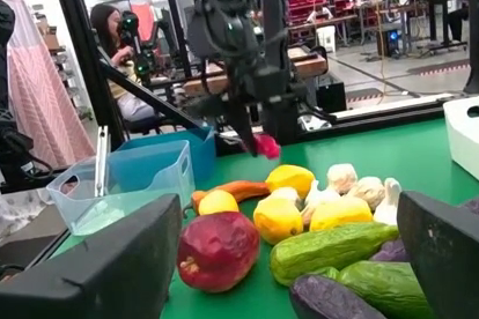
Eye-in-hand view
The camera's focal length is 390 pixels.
If I pad the canvas so the cucumber at pixel [341, 245] ends up centred, which side needs the extra padding, left or right?
A: right
B: left
A
Would pushing the garlic at pixel [368, 188] toward the gripper mean moving it leftward in the camera's view?
A: no
B: yes
B
Suppose the cucumber at pixel [341, 245] gets flicked horizontally so it crosses the whole picture before leaving. Does it go left or right?
A: left
B: right
A
